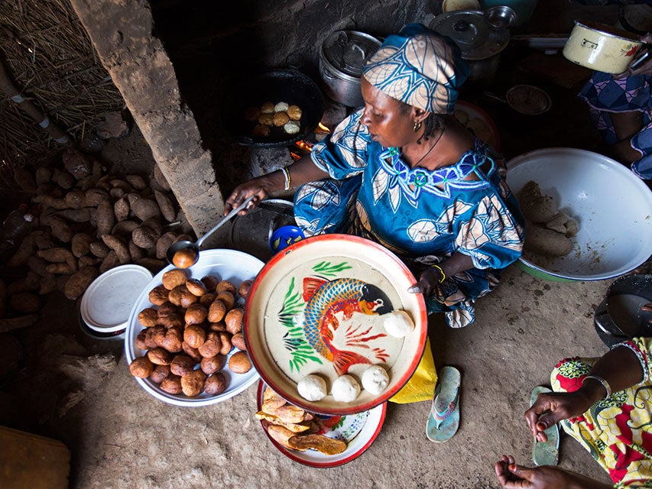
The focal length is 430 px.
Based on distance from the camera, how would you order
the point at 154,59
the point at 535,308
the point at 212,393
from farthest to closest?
the point at 535,308, the point at 212,393, the point at 154,59

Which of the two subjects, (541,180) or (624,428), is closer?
(624,428)

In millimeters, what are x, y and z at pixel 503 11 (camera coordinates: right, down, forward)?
(1318, -1735, 3187)

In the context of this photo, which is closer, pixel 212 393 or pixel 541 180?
pixel 212 393

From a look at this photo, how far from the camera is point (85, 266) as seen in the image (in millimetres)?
2727

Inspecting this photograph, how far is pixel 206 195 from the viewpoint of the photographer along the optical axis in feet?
8.07

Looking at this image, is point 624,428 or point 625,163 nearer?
point 624,428

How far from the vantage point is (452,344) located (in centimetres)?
266

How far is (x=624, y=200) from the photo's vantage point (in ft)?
9.08

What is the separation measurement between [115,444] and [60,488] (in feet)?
0.95

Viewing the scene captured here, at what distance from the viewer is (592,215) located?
2892 millimetres

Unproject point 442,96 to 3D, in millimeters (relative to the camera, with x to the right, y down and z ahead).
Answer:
(382, -483, 1402)

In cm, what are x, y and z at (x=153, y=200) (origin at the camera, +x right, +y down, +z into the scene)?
(-117, -30, 293)

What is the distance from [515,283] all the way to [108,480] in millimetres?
2665

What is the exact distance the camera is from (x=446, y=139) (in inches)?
65.1

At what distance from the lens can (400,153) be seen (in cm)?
178

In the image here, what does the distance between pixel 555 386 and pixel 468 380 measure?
543 millimetres

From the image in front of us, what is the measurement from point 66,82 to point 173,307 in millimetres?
1789

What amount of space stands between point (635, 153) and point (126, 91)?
336 cm

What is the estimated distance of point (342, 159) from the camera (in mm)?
2113

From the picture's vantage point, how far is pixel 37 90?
2834 millimetres

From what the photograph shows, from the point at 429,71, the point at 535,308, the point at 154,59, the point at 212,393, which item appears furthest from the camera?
the point at 535,308

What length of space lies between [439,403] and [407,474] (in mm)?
409
